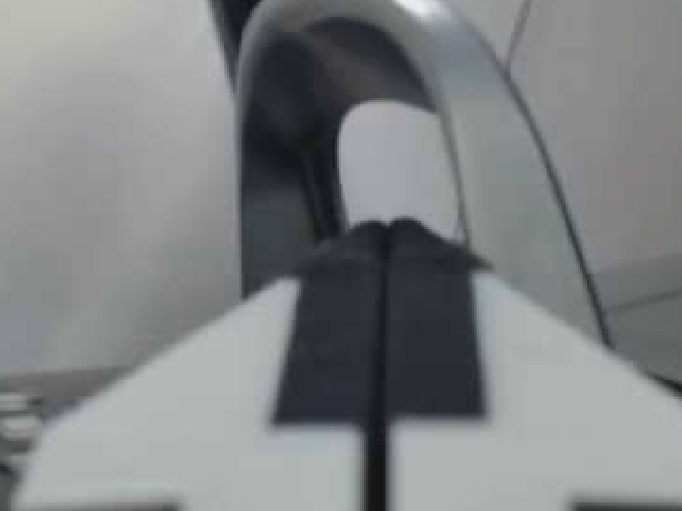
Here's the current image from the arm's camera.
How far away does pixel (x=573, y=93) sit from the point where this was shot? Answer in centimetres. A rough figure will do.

63

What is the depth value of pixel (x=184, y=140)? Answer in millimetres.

893

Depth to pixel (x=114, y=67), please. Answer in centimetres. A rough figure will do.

88

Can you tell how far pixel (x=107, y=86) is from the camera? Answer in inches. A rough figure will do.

35

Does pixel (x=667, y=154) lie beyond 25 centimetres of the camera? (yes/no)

yes

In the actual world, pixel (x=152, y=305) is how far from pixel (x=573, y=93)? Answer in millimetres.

401

